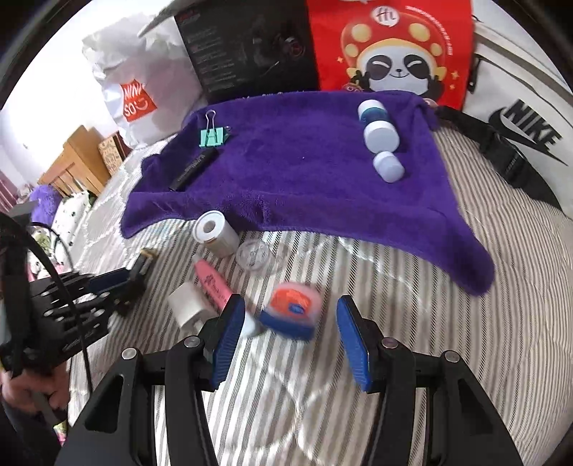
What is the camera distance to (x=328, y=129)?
0.247m

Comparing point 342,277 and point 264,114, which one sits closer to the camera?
point 342,277

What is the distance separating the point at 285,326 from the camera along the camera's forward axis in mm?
128

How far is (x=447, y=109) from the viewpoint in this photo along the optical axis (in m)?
0.214

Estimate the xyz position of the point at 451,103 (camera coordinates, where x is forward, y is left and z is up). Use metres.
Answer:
(0.214, -0.244, 0.213)

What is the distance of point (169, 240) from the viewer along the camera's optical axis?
209 mm

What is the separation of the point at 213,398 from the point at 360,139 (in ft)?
0.947

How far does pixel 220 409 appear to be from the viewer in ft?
0.387

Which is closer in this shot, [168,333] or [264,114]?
[168,333]

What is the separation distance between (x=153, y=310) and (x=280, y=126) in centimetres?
26.8

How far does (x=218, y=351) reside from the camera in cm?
7.3

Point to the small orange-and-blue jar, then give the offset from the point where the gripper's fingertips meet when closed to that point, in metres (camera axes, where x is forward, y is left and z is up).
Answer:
(292, 312), offset (0.002, 0.000, -0.006)

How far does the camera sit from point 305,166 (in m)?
0.218

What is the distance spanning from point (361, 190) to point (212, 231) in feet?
0.435

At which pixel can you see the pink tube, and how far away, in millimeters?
(213, 283), 161 millimeters

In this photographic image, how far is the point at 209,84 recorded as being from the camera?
299 mm

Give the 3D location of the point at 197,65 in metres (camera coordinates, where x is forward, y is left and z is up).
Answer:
(0.263, 0.162, 0.311)

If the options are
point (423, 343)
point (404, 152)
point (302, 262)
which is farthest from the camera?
point (404, 152)

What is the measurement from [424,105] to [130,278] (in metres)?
0.392
